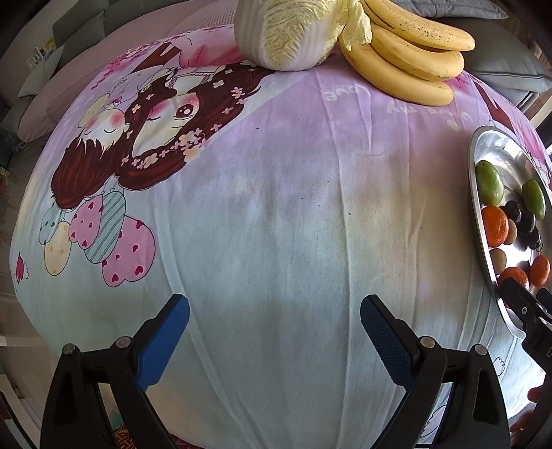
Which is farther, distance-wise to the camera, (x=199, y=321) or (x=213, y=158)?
(x=213, y=158)

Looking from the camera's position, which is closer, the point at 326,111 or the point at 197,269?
the point at 197,269

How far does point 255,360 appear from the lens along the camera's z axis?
0.414ft

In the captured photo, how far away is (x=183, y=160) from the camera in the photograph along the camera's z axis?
17.9 cm

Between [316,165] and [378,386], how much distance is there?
177mm

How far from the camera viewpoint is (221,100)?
0.200 m

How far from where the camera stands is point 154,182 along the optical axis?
17.5cm

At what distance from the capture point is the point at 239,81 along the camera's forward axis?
0.207m

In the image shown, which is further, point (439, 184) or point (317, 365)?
point (439, 184)

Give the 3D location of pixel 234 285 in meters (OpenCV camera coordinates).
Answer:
(-0.028, 0.041, 0.143)

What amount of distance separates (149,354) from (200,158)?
0.159 metres

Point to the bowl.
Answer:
(474,190)

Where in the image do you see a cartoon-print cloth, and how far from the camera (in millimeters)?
[274,190], 163 millimeters

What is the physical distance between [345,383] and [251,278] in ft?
0.334

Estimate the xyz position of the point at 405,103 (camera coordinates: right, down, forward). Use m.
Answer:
(0.149, -0.142, 0.190)

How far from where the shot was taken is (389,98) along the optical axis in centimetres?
19.1

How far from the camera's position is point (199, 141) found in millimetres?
184

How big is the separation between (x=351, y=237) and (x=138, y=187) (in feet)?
0.630

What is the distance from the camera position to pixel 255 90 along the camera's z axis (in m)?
0.200
